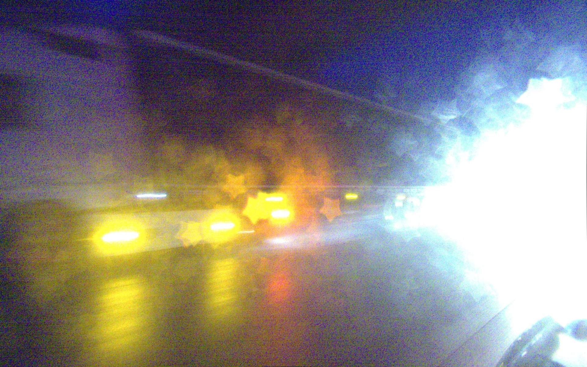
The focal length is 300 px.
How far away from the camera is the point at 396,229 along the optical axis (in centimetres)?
939

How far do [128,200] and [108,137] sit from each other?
1058 mm

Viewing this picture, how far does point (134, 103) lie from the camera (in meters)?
5.28

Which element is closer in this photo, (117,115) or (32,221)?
(32,221)

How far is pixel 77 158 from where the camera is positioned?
472 centimetres

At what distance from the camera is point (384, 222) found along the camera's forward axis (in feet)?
35.4

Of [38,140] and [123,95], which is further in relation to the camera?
[123,95]

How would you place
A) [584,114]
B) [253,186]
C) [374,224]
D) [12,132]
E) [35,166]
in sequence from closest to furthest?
[12,132]
[35,166]
[253,186]
[374,224]
[584,114]

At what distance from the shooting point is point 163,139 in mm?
5539

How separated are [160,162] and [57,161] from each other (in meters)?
1.49

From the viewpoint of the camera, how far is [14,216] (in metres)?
4.27

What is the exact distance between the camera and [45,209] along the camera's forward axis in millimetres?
4468

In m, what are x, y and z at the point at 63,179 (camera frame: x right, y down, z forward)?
(-3.44, -0.01, 4.61)

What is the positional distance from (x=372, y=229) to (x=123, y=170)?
6.90 m

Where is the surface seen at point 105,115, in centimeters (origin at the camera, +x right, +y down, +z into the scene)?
(-302, -103, 499)

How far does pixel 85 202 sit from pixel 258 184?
10.6ft

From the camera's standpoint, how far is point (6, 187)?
4.22 metres

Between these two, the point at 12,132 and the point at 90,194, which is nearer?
the point at 12,132

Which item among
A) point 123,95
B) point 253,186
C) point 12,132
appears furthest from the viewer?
point 253,186

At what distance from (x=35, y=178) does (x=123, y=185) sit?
1.15 meters

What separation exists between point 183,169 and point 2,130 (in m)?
2.53

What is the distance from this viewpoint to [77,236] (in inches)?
186

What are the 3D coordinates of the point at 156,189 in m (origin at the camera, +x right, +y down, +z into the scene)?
(-2.42, 0.16, 5.50)
